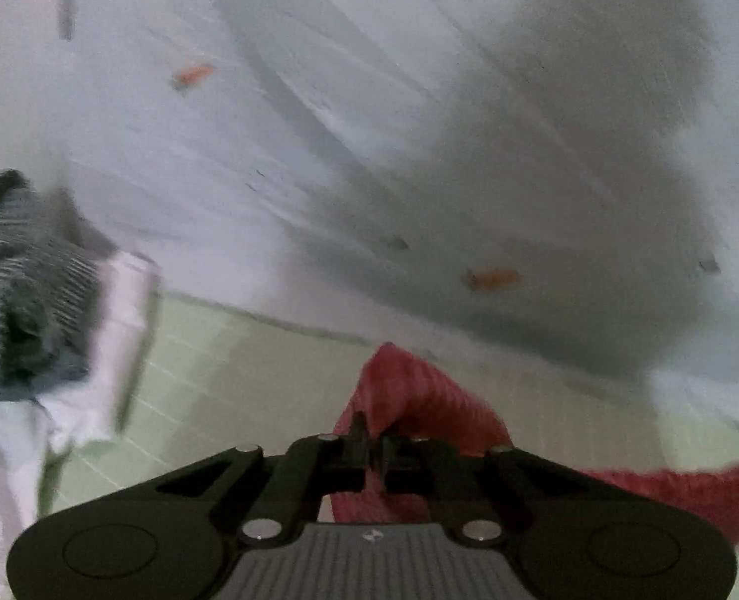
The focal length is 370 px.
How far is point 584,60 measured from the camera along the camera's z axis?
29.4 cm

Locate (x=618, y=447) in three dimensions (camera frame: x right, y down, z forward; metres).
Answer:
(0.314, 0.184, 0.365)

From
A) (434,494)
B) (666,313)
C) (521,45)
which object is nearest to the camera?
(434,494)

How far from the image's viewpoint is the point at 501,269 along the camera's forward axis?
460mm

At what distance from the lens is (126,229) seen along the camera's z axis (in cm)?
52.0

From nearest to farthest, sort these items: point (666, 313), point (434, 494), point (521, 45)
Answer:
point (434, 494) < point (521, 45) < point (666, 313)

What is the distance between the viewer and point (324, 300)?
0.49 metres

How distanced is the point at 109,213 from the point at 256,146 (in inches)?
12.13

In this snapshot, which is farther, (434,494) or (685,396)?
(685,396)

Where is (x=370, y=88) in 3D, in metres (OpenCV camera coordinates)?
(0.000, -0.251, 0.389)

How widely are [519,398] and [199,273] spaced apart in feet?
1.51

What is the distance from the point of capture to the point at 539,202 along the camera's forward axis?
1.314ft

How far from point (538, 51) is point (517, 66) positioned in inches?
1.27

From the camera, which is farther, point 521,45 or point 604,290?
point 604,290

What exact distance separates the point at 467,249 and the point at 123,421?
454mm

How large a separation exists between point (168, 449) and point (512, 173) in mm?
477

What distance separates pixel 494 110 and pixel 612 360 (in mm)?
383

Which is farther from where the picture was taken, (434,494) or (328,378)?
(328,378)

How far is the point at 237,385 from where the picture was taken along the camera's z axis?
38.6cm

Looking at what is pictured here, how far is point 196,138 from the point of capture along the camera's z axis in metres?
0.47

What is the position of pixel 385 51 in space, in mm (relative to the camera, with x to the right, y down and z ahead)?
(18, -289, 362)

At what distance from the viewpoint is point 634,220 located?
36.9 centimetres

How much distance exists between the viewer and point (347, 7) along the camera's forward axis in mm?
341
